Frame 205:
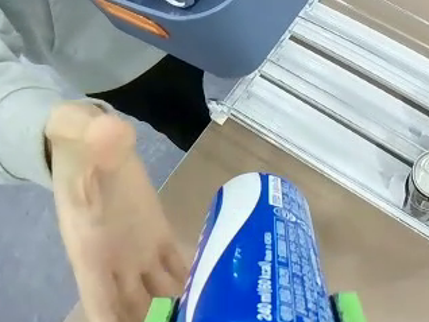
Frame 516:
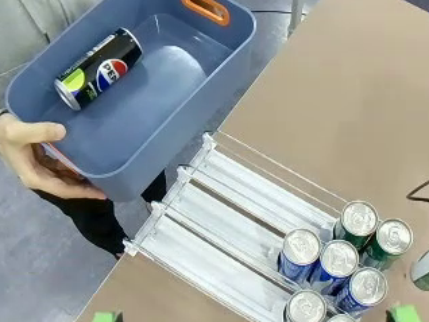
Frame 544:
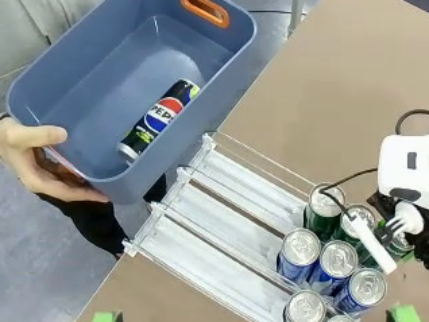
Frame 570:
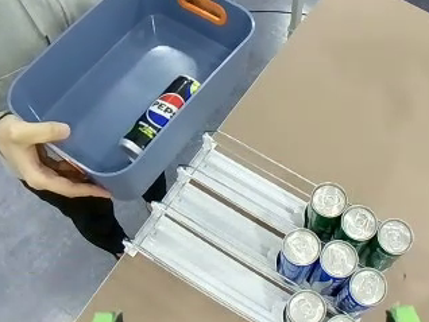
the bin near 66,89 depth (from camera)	25.1 inches
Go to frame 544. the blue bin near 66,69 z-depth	24.0 inches
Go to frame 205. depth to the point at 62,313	62.7 inches
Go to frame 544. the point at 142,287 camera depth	29.8 inches
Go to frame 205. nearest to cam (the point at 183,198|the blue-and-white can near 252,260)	the blue-and-white can near 252,260
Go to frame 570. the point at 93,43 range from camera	25.0 inches
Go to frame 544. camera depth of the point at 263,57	81.3 inches
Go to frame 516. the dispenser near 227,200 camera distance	31.8 inches
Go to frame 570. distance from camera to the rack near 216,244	30.5 inches
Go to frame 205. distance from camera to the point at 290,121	24.9 inches
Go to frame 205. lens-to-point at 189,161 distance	26.0 inches
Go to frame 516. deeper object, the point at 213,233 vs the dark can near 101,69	the point at 213,233
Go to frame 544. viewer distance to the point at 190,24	26.4 inches
